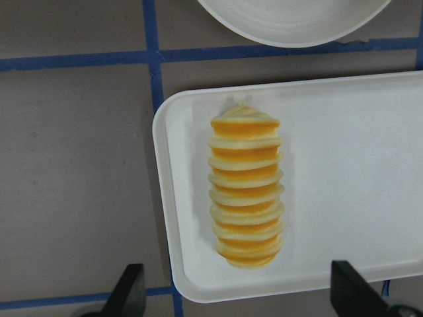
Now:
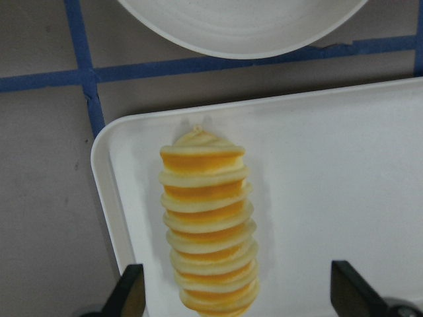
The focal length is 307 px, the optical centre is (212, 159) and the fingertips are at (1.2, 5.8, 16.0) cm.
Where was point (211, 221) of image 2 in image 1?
[251, 179]
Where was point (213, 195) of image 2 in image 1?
[255, 157]
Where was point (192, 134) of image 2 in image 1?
[238, 108]
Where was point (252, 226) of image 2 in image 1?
[281, 188]
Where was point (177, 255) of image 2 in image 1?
[218, 209]
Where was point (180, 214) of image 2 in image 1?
[227, 172]
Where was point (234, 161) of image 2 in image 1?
[273, 130]
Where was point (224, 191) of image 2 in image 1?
[265, 153]
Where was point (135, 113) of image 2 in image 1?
[192, 89]
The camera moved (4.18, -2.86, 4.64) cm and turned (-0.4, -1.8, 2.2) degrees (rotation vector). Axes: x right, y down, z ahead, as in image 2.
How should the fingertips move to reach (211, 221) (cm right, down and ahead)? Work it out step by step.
Match in image 1: (251, 179)
Lens distortion: small
Without the rotation = (251, 179) rotated by (0.4, 1.8, -2.2) degrees = (262, 175)
Shift in x = 262 - 211 = 51 px
Pixels from centre = 262 - 212 = 50 px
Depth = (focal length * move right - pixels from centre * move ahead) / shift = (307 * 4.18 - 50 * 4.64) / 51 = (1283.26 - 232) / 51 = 1051.26 / 51 = 20.6 cm
Right of the camera = (x - centre x) * depth / focal length = (211 - 212) * 20.6 / 307 = -0.1 cm
Down from the camera = (y - centre y) * depth / focal length = (221 - 159) * 20.6 / 307 = 4.2 cm
Offset = (right, down, depth) - fingertips = (-0.1, 4.2, 20.6) - (1.2, 5.8, 16.0) = (-1.3, -1.6, 4.6) cm
Is that point where the fingertips would close? no
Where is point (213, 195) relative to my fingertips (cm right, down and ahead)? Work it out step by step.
Match in image 1: (255, 157)
Lens distortion: small
Without the rotation = (255, 157) rotated by (0.4, 1.8, -2.2) degrees = (265, 153)
Shift in x = 265 - 213 = 52 px
Pixels from centre = 265 - 212 = 53 px
Depth = (focal length * move right - pixels from centre * move ahead) / shift = (307 * 4.18 - 53 * 4.64) / 52 = (1283.26 - 245.92) / 52 = 1037.34 / 52 = 19.9 cm
Right of the camera = (x - centre x) * depth / focal length = (213 - 212) * 19.9 / 307 = 0.1 cm
Down from the camera = (y - centre y) * depth / focal length = (195 - 159) * 19.9 / 307 = 2.3 cm
Offset = (right, down, depth) - fingertips = (0.1, 2.3, 19.9) - (1.2, 5.8, 16.0) = (-1.1, -3.5, 3.9) cm
Is that point where the fingertips would close? no
